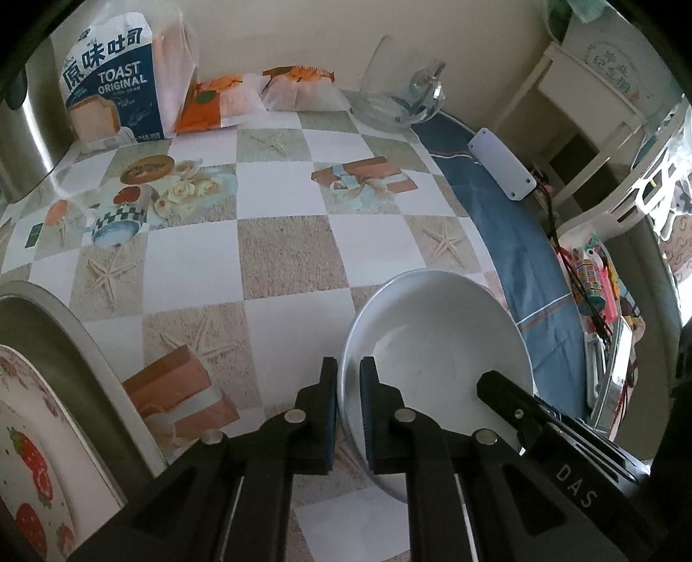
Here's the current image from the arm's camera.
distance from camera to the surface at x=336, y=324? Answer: 15.7 centimeters
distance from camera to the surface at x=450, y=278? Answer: 13.7 centimeters
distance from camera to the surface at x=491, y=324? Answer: 14.0 centimeters
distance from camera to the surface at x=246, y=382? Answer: 12.9 centimeters
